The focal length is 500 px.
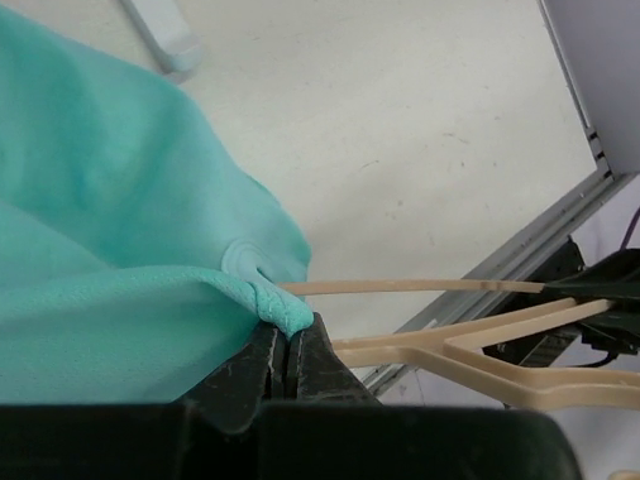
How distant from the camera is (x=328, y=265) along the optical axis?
0.455 m

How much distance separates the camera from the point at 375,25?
19.84 inches

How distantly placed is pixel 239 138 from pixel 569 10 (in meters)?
0.522

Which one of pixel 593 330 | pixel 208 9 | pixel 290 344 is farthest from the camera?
pixel 208 9

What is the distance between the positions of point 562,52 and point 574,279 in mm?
503

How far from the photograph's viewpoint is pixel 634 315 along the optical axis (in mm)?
259

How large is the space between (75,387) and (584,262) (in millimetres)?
641

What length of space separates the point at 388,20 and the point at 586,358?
0.480 meters

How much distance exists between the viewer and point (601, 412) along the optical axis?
648mm

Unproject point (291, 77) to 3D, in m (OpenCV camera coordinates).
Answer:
(-0.026, -0.145, 0.451)

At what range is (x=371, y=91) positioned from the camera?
0.496 metres

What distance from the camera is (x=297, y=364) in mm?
100

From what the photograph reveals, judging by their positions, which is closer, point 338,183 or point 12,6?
point 12,6

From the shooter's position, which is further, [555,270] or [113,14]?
[555,270]

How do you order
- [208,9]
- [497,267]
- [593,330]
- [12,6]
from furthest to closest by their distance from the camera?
[497,267] → [208,9] → [12,6] → [593,330]

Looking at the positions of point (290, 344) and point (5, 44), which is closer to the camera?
point (290, 344)

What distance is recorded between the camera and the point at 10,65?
0.308 m

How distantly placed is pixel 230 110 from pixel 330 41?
0.129 m

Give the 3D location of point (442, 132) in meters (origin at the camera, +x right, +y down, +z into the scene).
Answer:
(0.130, -0.115, 0.539)

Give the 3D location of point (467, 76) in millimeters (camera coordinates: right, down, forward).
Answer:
(164, -182, 564)

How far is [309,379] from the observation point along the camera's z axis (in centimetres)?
9.0

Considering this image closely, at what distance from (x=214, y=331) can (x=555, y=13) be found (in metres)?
0.714

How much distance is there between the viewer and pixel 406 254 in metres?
0.502
